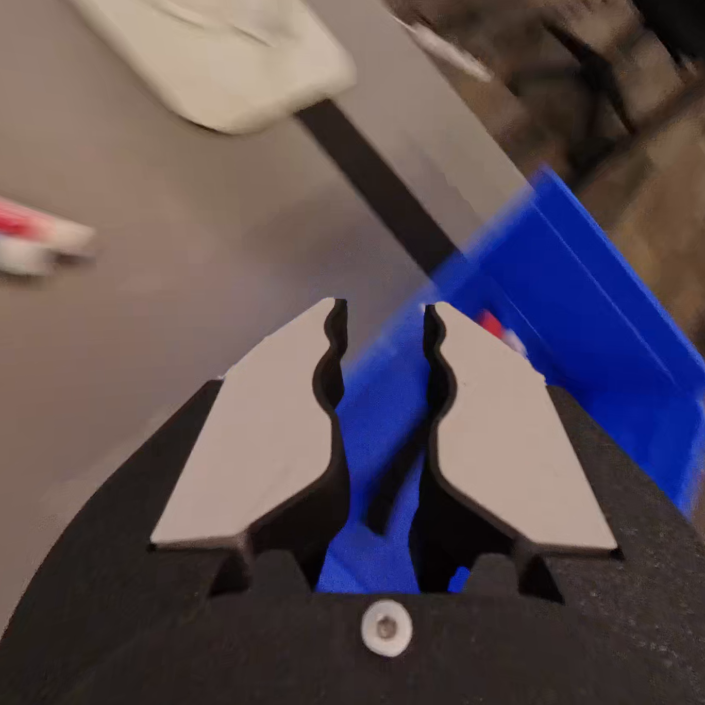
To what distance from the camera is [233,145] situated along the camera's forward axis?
31.3 cm

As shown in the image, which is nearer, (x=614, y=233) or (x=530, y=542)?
(x=530, y=542)

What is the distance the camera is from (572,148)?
65.79 inches

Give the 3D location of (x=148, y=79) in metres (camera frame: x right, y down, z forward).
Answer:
(-0.142, -0.193, 0.300)

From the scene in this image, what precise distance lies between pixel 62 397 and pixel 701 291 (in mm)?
2398

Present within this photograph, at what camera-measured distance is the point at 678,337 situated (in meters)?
0.296

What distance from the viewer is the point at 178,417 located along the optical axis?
3.37 inches

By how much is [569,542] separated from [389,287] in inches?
11.21

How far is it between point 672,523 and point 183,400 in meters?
0.251

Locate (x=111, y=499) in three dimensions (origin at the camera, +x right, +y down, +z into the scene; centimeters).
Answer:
(-3.8, 2.3, 7.1)

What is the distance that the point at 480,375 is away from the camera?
93 mm

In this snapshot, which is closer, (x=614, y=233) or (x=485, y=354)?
(x=485, y=354)

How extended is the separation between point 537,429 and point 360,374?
129 millimetres

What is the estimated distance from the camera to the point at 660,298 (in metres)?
1.675

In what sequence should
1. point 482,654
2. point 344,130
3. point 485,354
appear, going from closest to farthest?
point 482,654, point 485,354, point 344,130

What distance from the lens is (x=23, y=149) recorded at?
0.262 meters

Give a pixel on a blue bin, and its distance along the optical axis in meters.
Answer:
[585,302], 0.328 meters

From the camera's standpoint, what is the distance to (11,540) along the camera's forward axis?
0.724 ft
